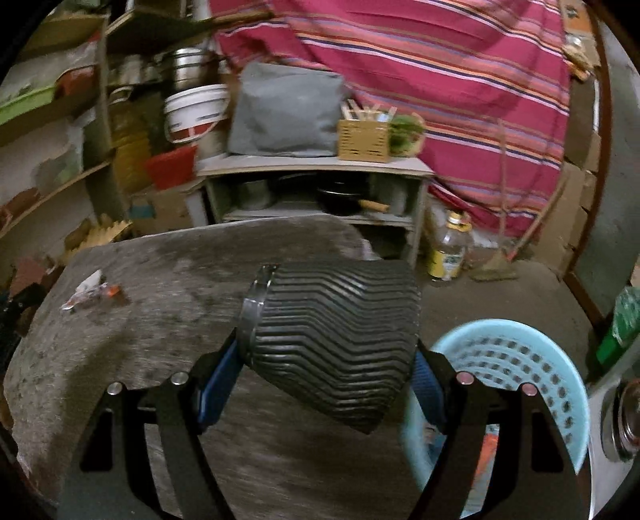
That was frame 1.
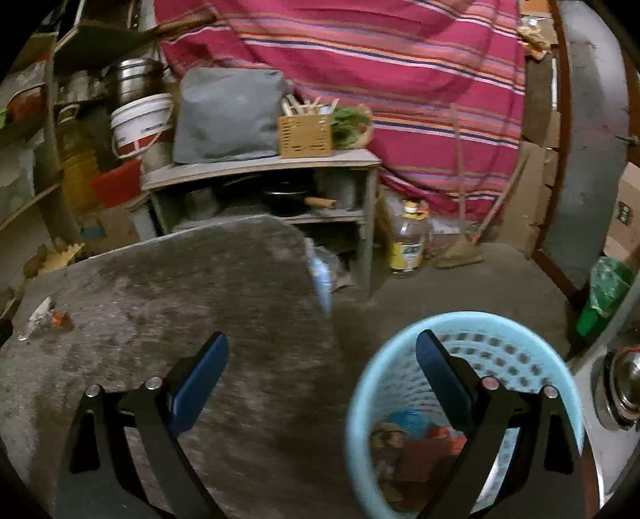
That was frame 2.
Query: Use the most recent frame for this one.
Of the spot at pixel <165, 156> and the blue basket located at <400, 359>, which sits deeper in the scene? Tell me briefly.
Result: the spot at pixel <165, 156>
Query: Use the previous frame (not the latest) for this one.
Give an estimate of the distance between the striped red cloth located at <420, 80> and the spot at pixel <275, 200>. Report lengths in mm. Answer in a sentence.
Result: The distance is about 817 mm.
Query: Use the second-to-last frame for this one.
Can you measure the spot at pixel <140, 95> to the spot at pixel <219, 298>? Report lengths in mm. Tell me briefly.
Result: Looks like 1163 mm.
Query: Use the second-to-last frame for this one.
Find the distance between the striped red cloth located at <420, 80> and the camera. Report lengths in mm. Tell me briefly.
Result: Roughly 768 mm.
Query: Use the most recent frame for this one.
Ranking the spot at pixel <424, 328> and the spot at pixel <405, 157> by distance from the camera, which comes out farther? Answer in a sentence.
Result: The spot at pixel <405, 157> is the farther one.
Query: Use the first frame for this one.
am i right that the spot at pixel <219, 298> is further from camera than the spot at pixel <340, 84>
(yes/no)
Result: no
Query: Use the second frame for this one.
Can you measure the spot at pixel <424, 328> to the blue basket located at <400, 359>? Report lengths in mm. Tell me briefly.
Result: Somewhere around 39 mm.
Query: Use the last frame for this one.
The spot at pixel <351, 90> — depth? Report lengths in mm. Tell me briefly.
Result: About 831 mm.
